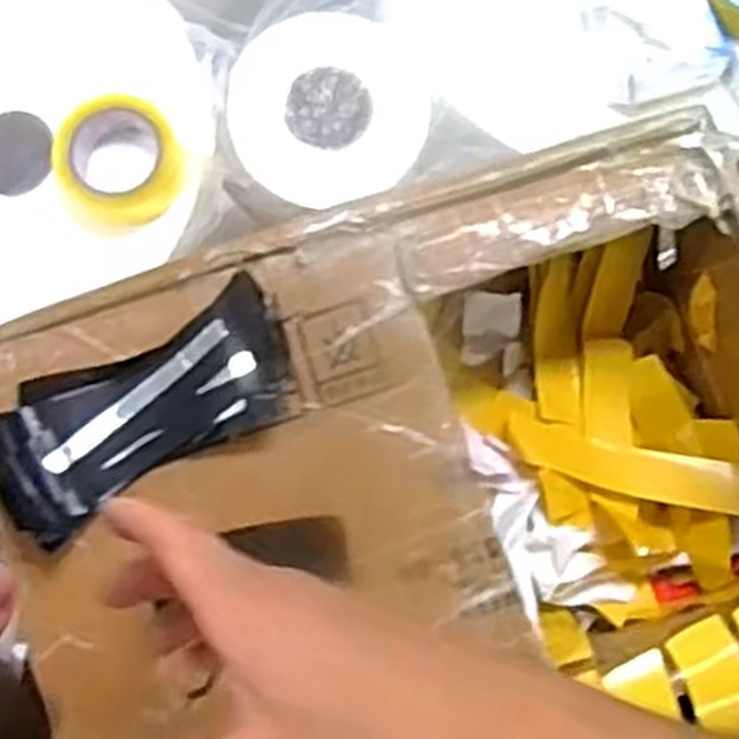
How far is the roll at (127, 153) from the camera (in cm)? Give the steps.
Edge pixels: (52, 161), (187, 161)
Physical size ≈ 12.3 cm
Apparent size = 187 - 52 = 135 px
Focal length ≈ 1040 px
Depth = focal length × physical size / apparent size = 1040 × 12.3 / 135 = 94.8 cm
